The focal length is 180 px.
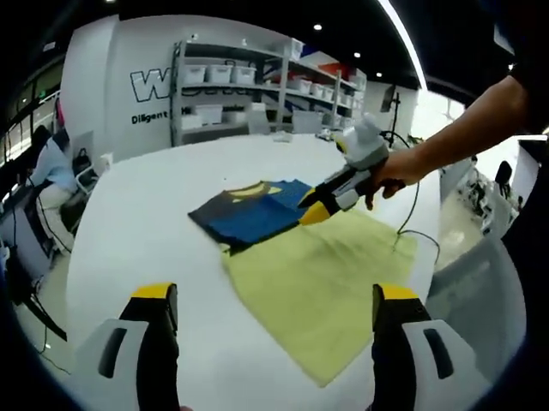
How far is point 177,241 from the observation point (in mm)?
292

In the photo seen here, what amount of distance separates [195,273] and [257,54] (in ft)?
9.25

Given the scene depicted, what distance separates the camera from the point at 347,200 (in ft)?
0.85

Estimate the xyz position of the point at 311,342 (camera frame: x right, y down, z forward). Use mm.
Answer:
(40, 164, 169)

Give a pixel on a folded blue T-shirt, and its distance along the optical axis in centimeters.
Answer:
[250, 213], 38.4 centimeters

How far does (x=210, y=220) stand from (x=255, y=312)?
0.21 metres

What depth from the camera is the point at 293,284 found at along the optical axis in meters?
0.24

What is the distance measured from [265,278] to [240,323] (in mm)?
79

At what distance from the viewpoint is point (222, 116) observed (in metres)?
2.45

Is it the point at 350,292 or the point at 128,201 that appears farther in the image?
the point at 128,201

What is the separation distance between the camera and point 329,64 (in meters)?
3.46

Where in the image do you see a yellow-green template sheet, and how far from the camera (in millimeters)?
(317, 287), 244 millimeters

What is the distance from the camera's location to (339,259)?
11.59 inches

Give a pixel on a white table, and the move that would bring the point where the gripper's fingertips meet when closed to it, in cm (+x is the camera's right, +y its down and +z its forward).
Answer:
(137, 223), offset (-30.9, -1.1, 19.0)

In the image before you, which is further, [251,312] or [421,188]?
[421,188]

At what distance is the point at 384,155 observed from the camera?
24.2cm

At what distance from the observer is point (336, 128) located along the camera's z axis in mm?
3749

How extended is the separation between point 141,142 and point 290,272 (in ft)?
8.58

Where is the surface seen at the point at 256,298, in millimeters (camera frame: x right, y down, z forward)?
(-30, 125, 220)

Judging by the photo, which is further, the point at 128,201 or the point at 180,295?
the point at 128,201
